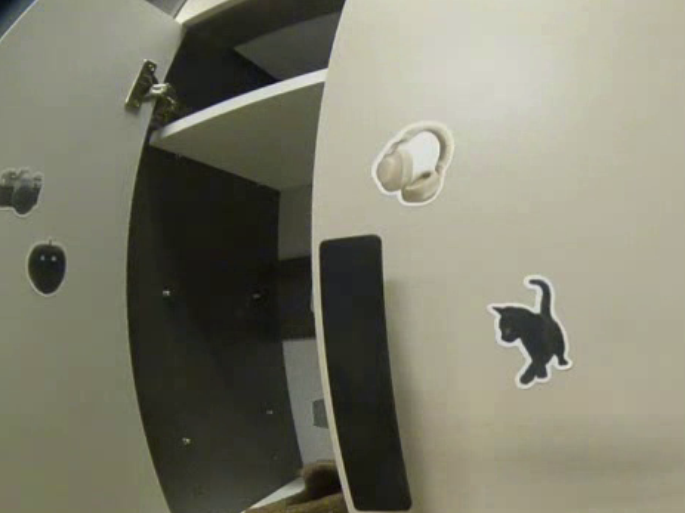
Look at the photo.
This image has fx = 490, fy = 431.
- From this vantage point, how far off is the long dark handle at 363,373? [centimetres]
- 20.5 centimetres
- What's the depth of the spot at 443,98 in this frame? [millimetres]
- 252 millimetres
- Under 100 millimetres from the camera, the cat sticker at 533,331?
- no
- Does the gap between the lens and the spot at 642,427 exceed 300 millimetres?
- no
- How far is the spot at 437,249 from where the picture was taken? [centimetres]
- 23.4 centimetres
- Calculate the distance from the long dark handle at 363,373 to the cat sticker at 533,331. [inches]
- 3.3 inches
